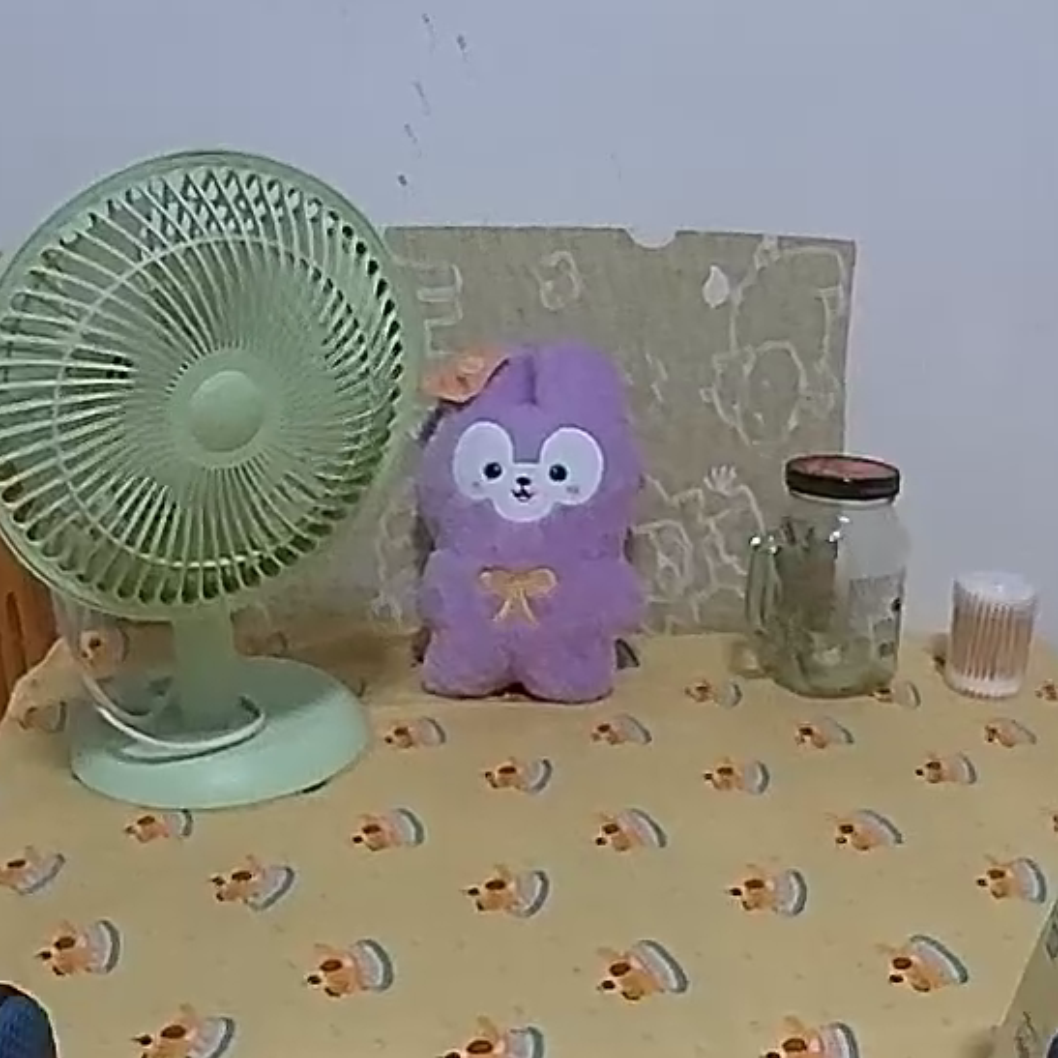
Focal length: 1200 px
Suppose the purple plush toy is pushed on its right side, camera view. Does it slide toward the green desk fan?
yes
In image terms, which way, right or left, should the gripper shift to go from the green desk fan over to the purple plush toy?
right
